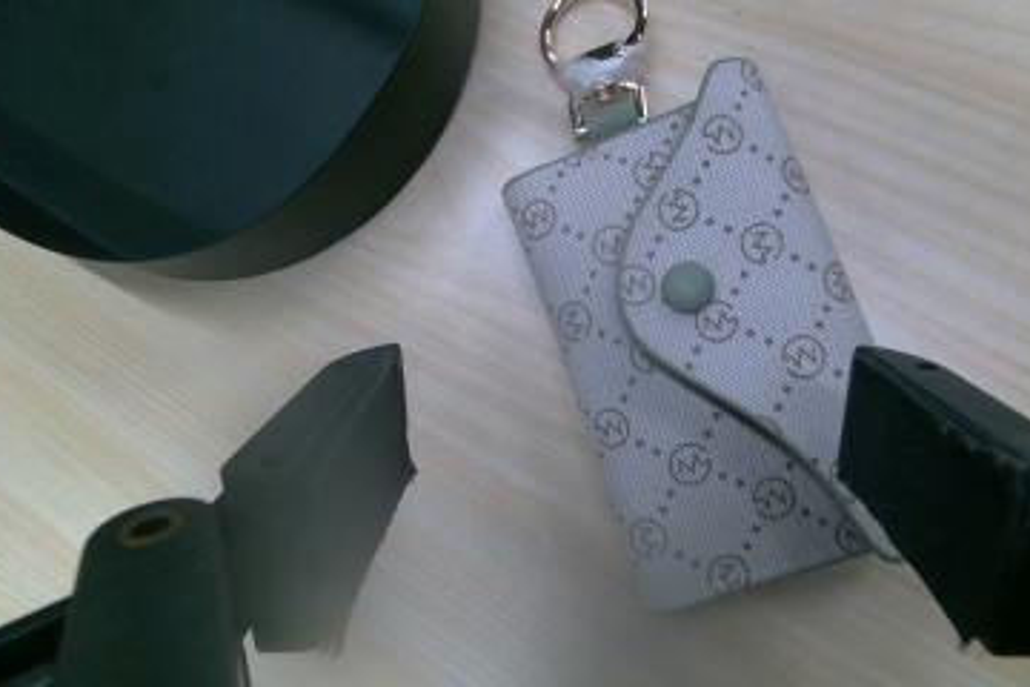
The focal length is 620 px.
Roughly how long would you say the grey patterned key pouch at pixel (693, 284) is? Judging from the image, the grey patterned key pouch at pixel (693, 284) is about 0.099m long.
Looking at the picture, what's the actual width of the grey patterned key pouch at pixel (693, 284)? The real-world width of the grey patterned key pouch at pixel (693, 284) is close to 0.060m.
